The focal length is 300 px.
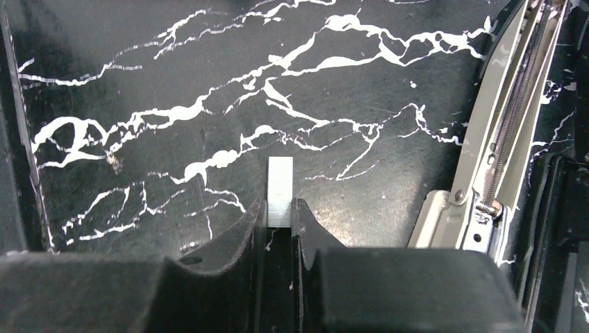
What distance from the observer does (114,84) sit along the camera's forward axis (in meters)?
0.165

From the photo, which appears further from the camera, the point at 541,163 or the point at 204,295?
the point at 541,163

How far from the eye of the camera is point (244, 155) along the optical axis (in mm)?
160

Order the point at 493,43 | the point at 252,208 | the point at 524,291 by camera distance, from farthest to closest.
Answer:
the point at 493,43 > the point at 524,291 > the point at 252,208

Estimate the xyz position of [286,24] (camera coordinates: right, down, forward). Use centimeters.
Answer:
(-0.5, -8.8, 18.1)

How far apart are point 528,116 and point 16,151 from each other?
266 millimetres

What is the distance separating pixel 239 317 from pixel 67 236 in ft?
0.409

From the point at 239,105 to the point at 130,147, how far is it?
2.42 inches

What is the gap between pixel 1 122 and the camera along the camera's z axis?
0.160m

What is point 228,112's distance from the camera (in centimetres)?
16.5

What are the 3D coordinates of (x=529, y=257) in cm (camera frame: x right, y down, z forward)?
(12.1, 4.6, 15.3)

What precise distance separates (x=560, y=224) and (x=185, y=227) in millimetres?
189

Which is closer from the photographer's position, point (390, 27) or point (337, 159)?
point (337, 159)

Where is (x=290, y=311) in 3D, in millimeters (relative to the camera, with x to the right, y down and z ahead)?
(-2, 68, 143)

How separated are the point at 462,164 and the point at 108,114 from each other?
0.187 m

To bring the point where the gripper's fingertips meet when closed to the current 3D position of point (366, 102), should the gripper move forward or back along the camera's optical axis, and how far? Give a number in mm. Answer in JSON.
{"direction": "forward", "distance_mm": 23}

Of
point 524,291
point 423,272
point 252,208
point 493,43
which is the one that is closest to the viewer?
point 423,272

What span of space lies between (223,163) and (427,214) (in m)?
0.108

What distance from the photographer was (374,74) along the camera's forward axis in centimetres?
17.7

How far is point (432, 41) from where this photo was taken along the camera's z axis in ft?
0.608

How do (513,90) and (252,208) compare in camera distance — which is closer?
(252,208)

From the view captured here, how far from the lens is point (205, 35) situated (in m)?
0.176

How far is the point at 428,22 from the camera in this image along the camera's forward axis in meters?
0.188

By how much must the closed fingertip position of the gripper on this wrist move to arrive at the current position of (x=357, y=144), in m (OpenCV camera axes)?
(0.042, -0.031, 0.016)

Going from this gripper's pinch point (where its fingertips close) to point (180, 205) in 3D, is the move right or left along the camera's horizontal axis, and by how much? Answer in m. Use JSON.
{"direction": "left", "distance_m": 0.050}

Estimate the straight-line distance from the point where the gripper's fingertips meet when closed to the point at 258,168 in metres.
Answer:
0.024

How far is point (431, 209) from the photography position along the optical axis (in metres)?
0.151
